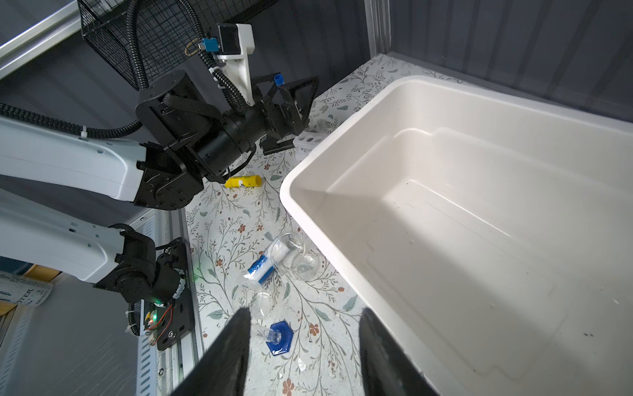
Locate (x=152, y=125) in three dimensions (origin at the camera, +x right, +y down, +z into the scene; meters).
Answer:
(-0.172, -0.071, 0.250)

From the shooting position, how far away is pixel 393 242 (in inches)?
13.80

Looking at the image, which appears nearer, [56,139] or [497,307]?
[56,139]

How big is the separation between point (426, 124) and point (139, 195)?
38.9 centimetres

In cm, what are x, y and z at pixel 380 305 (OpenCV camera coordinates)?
(5.5, 7.7, 16.1)

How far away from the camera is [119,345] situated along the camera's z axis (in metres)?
0.43

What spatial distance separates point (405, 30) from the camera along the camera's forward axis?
61.2 centimetres

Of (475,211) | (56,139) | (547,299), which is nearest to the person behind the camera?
(56,139)

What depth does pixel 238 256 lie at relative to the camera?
1.466ft

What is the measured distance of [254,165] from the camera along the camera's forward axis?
590 millimetres

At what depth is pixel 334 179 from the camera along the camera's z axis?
0.30m

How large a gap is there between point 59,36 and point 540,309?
31.72 inches

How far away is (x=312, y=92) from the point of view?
33.7cm

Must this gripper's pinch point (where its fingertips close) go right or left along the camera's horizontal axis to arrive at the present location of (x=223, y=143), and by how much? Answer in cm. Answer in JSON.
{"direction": "left", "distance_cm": 10.7}

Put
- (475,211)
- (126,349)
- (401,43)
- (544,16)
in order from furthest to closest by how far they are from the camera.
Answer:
(401,43) > (126,349) > (544,16) > (475,211)

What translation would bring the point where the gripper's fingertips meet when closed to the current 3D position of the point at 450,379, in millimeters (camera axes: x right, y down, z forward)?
(85, 51, 34)

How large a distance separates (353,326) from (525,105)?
306 mm

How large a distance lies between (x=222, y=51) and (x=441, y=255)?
39.0 centimetres

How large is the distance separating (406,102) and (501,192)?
6.28 inches

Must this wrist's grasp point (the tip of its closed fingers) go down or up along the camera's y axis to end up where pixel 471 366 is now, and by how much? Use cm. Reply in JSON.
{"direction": "down", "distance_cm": 13.1}

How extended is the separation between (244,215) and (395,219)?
1.038ft

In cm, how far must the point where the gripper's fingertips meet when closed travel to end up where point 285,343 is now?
28.1

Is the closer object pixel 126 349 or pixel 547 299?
pixel 547 299

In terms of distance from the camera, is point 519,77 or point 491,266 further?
point 519,77

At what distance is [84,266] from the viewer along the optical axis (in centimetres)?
31.5

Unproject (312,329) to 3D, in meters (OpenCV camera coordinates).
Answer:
(0.011, 0.188, 0.328)

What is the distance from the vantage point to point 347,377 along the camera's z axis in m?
0.28
